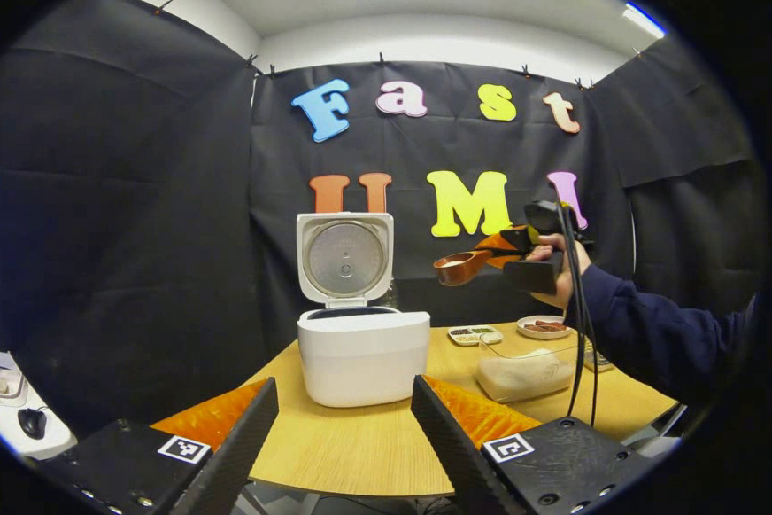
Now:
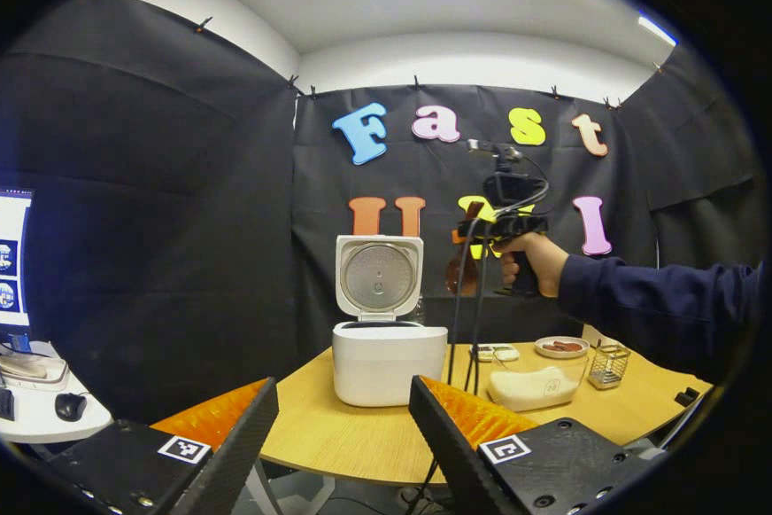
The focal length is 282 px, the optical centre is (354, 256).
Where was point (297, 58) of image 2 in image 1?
[257, 39]
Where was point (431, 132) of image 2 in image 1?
[396, 107]
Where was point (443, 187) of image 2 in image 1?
[409, 162]
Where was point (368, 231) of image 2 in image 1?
[332, 209]
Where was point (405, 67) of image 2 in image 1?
[370, 47]
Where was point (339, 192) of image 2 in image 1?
[299, 171]
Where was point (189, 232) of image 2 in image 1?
[139, 221]
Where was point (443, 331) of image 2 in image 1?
[424, 318]
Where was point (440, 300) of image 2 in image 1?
[413, 281]
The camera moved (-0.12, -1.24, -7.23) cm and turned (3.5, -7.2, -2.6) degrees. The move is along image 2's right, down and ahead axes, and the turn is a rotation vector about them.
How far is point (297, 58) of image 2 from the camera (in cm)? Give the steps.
In image 1: (257, 39)
Lens distortion: too large to triangulate
Depth ≈ 177.1 cm
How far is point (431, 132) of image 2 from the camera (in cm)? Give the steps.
In image 1: (396, 107)
Lens distortion: too large to triangulate
Depth ≈ 115.0 cm
